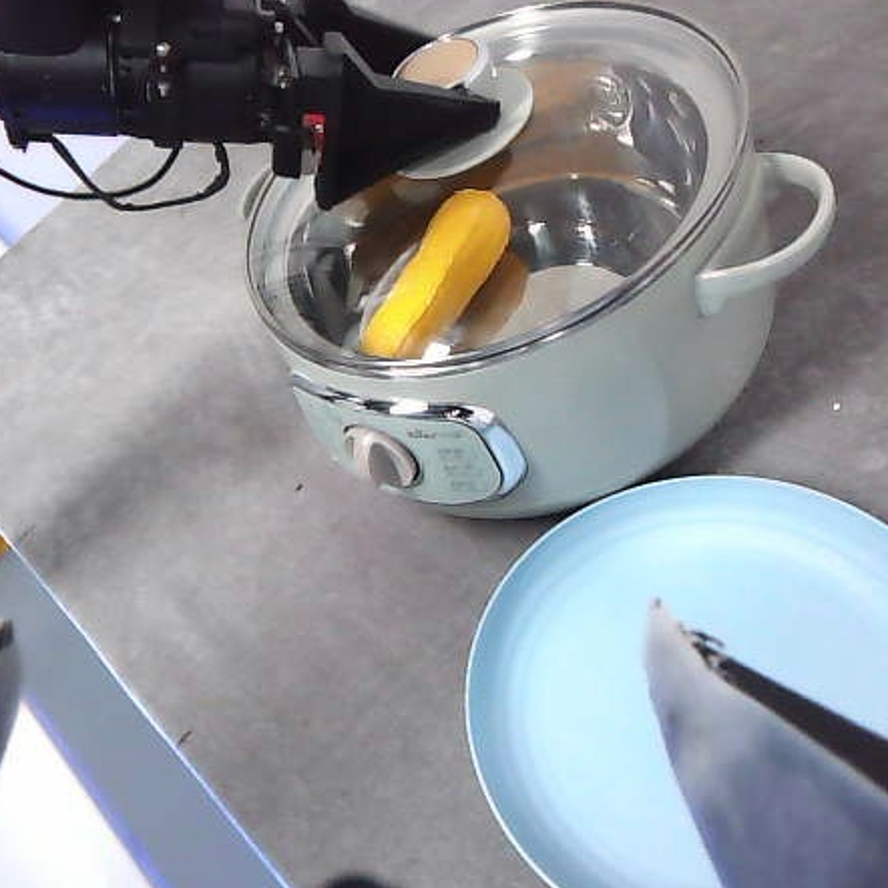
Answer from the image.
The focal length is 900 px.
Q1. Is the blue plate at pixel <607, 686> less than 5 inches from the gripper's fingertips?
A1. No.

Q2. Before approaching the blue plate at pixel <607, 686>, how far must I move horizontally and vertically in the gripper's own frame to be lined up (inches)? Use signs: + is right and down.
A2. (4.7, 6.4)

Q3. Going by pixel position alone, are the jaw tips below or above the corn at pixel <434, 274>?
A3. Below.

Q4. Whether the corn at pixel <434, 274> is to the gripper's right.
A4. Yes.

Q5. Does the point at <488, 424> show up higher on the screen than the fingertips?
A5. Yes.

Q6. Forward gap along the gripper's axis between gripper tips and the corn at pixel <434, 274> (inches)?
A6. 14.5

